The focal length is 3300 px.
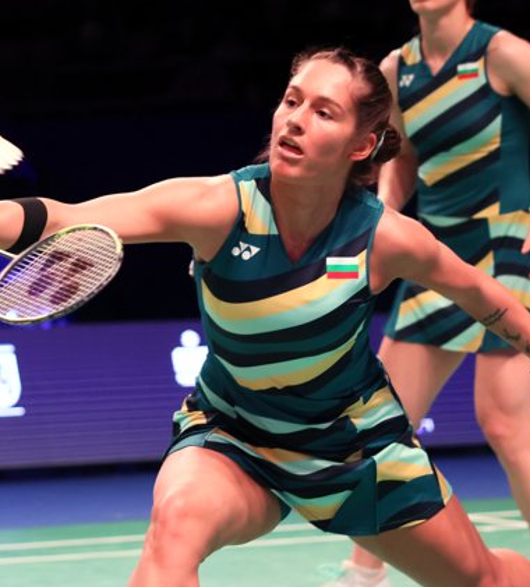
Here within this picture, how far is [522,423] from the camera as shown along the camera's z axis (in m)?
9.16

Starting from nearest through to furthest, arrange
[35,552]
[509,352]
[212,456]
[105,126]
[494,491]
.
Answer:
1. [212,456]
2. [509,352]
3. [35,552]
4. [494,491]
5. [105,126]

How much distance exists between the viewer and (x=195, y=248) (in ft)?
21.3

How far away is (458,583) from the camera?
22.2ft

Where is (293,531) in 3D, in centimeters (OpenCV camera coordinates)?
(11, 95, 1313)

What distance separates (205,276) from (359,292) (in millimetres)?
305

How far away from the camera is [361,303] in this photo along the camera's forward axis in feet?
21.5

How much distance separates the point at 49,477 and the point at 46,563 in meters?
4.79

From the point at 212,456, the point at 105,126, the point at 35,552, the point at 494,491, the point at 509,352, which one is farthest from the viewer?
the point at 105,126

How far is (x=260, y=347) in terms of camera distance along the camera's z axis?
21.1 ft

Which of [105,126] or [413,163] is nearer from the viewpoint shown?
[413,163]

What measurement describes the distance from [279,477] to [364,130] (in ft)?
2.38

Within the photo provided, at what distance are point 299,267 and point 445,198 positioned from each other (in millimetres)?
3058

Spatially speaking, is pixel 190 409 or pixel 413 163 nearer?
pixel 190 409

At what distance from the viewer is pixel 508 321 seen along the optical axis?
6739 millimetres

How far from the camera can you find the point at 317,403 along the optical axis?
6.58m

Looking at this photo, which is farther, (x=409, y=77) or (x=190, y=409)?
(x=409, y=77)

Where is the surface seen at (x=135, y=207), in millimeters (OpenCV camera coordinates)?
(-241, -161, 6153)

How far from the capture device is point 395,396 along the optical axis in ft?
22.7

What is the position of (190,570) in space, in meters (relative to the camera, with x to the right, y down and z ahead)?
(-0.14, 0.51, 6.00)

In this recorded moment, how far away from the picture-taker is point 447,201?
31.0ft

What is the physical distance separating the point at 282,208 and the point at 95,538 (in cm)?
672

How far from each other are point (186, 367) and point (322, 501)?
32.2 ft
